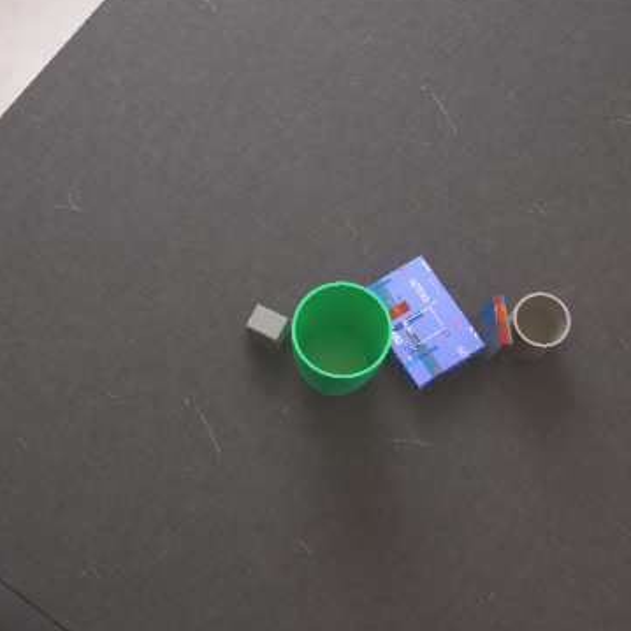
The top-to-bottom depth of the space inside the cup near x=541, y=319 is 4.3 centimetres.
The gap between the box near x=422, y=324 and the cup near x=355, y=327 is 1.1 centimetres.
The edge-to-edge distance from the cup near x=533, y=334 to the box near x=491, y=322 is 0.6 centimetres.
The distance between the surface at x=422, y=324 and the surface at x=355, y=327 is 5.6 centimetres.
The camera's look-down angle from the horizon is 72 deg.
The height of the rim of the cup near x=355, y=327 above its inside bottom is 9.0 centimetres.
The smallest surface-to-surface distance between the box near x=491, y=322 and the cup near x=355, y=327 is 9.3 centimetres.
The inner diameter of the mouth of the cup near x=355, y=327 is 7.0 centimetres.
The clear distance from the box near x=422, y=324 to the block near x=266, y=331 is 6.1 centimetres.
